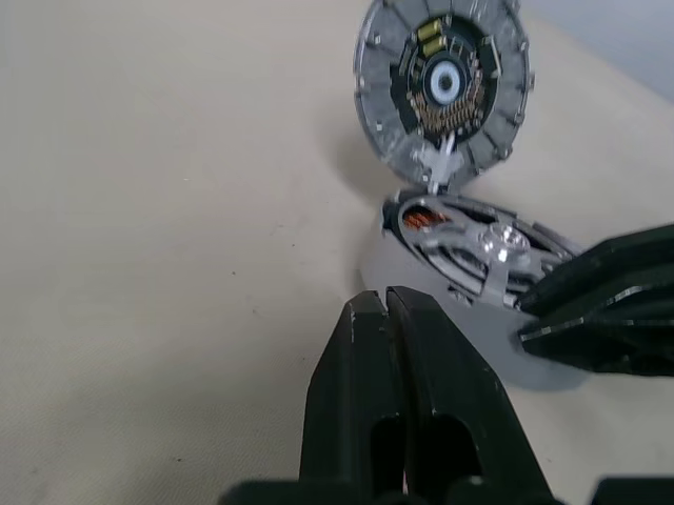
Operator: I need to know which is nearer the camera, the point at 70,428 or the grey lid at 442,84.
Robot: The point at 70,428.
